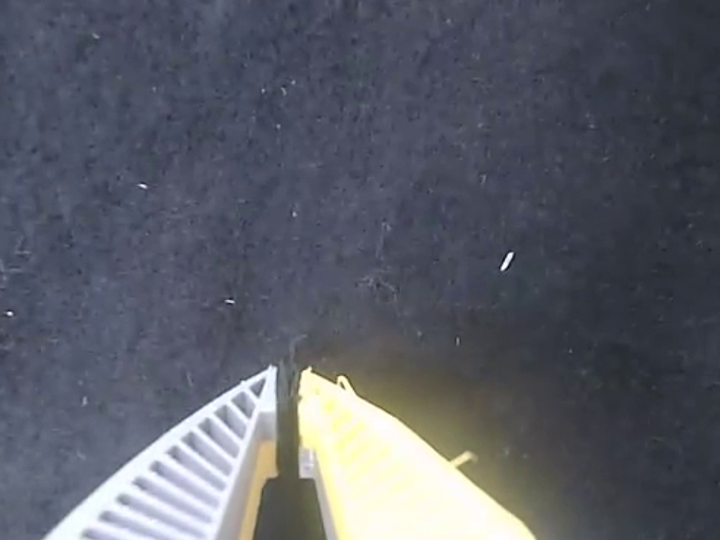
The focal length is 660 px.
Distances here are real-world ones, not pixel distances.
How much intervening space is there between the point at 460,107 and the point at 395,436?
7.3cm

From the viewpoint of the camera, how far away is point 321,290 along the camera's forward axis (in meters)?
0.138

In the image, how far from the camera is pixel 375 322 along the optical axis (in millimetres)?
138

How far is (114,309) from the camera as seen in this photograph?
0.134 metres

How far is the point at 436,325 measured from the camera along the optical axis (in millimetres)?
139

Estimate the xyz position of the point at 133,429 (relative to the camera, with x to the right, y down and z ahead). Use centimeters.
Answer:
(-4.5, 3.2, 13.2)

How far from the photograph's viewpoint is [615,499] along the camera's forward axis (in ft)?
0.455

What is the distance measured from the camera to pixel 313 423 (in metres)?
0.112

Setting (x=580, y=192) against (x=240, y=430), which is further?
(x=580, y=192)

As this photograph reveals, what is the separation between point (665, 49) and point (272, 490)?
125 millimetres

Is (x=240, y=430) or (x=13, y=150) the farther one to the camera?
(x=13, y=150)

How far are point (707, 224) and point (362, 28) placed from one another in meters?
0.085

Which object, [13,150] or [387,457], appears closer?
[387,457]

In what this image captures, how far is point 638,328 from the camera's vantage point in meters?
0.143

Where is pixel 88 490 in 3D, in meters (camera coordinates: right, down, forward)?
(-0.054, 0.044, 0.131)

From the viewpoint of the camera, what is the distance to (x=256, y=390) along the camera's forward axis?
4.95 inches

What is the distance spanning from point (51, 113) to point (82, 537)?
0.089 meters

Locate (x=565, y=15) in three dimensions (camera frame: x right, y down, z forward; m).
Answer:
(0.044, -0.055, 0.147)

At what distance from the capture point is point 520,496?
0.137m

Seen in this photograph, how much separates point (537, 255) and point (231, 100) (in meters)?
0.072

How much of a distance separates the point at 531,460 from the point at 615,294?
0.129 ft
